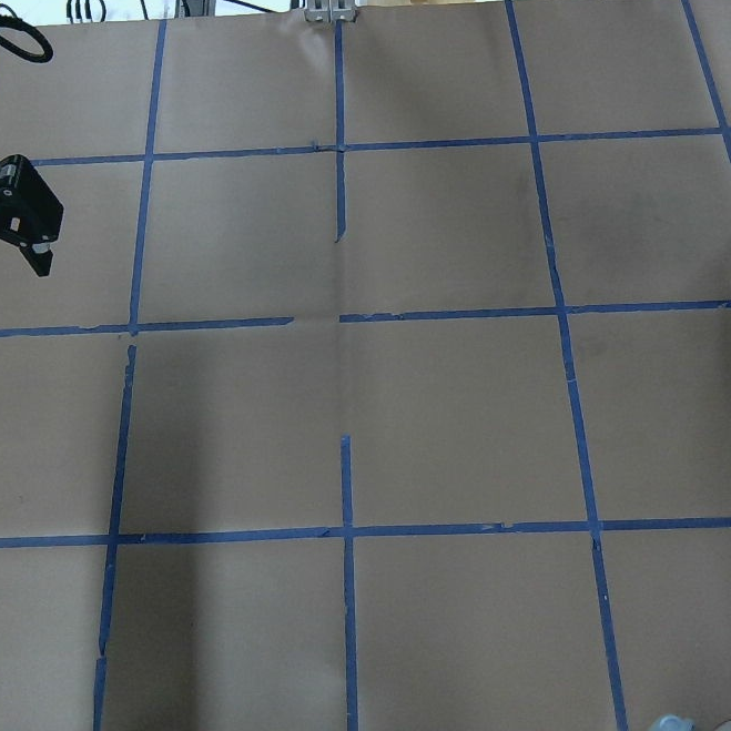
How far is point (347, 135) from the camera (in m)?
0.987
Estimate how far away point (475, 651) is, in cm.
73.2
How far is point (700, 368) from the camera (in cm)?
83.2
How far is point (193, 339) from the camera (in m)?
0.882
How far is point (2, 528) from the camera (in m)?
0.803
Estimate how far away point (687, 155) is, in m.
0.947
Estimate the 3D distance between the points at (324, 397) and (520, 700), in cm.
34.9
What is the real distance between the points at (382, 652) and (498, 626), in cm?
11.4
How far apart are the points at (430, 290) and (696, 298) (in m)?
0.296
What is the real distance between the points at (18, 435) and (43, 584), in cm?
16.5
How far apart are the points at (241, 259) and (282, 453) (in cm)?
24.5
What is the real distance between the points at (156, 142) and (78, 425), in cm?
38.1
